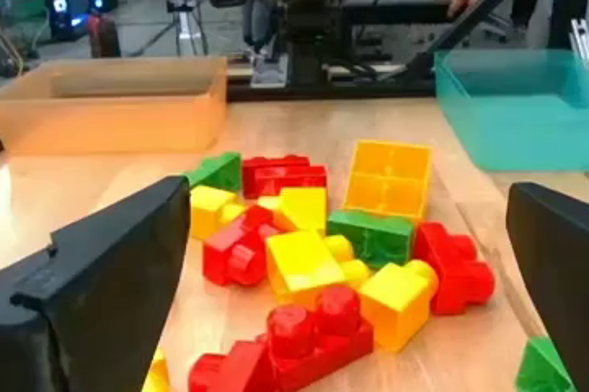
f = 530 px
Suppose the yellow block at [400, 289] and the red two-stud block at [234, 249] trade spots. Would the yellow block at [400, 289] then be the one farther left in the image? Answer: yes
If the robot clears objects from right to left in the image, which does it pick first, the red two-stud block at [234, 249] or the yellow block at [400, 289]? Answer: the yellow block
In the camera view, which side of the green block at [379, 237], left or right, faces away from the gripper? Answer: right
